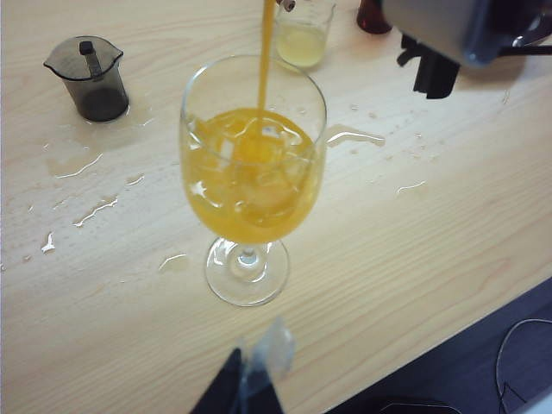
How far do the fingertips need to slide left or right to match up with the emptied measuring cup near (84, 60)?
left: 7.4 in
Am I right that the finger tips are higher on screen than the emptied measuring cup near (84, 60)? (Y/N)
N
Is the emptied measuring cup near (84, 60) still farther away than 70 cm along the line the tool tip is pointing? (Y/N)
N
